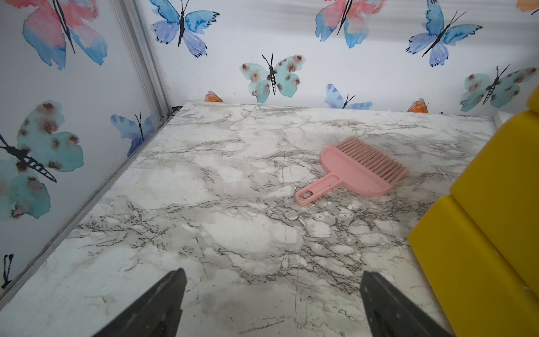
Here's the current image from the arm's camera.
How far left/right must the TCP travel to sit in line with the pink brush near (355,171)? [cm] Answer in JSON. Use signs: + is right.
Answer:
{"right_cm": 12.8}
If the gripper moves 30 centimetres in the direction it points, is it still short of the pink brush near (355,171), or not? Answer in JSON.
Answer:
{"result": false}
